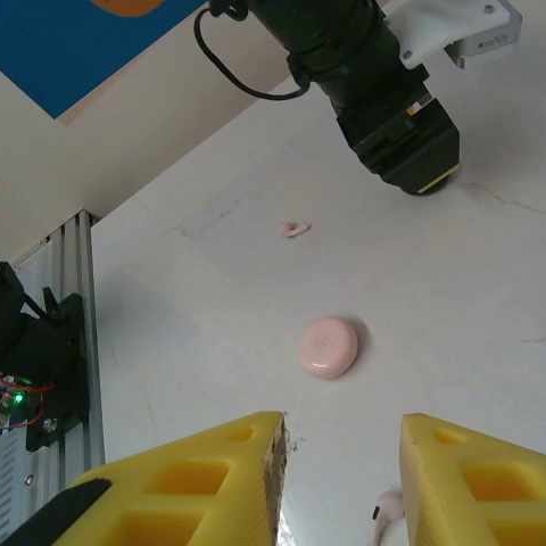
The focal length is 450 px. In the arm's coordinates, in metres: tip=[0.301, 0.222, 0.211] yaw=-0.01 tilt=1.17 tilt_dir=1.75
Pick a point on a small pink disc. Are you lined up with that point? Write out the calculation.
Small pink disc: at (328, 346)
Where the gripper would land if lowered straight down: below the picture
Offset right in the picture: about -0.090 m
Offset up in the picture: about 0.132 m
Picture right, in the arm's axes = (cos(yaw), sin(yaw)) = (cos(-0.01), sin(-0.01)) = (1.000, -0.010)
Picture up, in the arm's axes = (-sin(yaw), cos(yaw)) = (0.010, 1.000)
Move = offset right * picture right + offset up * picture up = -0.090 * (1.000, -0.010) + 0.132 * (0.010, 1.000) = (-0.089, 0.133) m
New position = tip + move = (0.301, 0.222) + (-0.089, 0.133) = (0.212, 0.355) m
Distance to move = sqrt((-0.089)^2 + 0.133^2) = 0.160 m
Lined up (within 0.02 m)? 0.160 >= 0.02, so no
